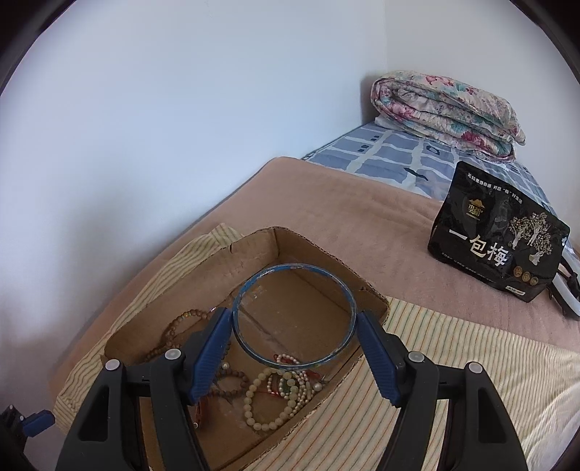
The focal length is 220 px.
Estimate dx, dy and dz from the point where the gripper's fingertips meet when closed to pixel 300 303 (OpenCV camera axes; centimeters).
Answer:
(0.8, 2.1, 12.1)

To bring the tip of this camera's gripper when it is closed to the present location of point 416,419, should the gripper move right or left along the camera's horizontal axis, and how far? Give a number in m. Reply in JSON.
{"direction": "right", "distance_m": 0.031}

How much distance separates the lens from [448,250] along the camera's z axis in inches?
10.66

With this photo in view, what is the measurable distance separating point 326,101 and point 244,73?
14.20 inches

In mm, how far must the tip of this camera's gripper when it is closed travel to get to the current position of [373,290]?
93

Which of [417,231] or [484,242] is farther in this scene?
[417,231]

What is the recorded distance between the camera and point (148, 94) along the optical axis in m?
0.212

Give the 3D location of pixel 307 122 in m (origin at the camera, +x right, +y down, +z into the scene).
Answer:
(0.045, -0.374, 0.566)

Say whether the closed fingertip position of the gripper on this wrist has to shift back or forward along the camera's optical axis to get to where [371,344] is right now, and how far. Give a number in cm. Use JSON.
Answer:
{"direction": "back", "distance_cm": 4.7}

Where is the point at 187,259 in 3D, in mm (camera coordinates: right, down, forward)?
(-161, 12, 316)

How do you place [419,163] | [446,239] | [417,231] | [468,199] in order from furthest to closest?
[419,163] → [417,231] → [446,239] → [468,199]

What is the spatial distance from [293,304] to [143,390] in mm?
202

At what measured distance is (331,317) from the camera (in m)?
0.236

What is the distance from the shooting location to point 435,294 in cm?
24.9

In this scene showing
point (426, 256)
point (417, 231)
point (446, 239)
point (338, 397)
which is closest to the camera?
point (338, 397)

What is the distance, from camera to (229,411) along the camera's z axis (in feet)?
0.558

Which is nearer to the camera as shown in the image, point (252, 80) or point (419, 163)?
point (252, 80)

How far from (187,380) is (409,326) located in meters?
0.240

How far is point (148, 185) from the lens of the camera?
0.946 feet

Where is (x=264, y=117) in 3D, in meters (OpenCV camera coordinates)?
(-0.063, -0.299, 0.430)

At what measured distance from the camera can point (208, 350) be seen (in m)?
0.078

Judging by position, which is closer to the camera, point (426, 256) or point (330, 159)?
point (426, 256)

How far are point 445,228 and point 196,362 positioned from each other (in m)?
0.319

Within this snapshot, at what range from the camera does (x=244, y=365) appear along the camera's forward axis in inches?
8.04

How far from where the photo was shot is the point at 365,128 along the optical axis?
82.1 centimetres

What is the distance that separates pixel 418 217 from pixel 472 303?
186 millimetres

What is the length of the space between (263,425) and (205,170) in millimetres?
401
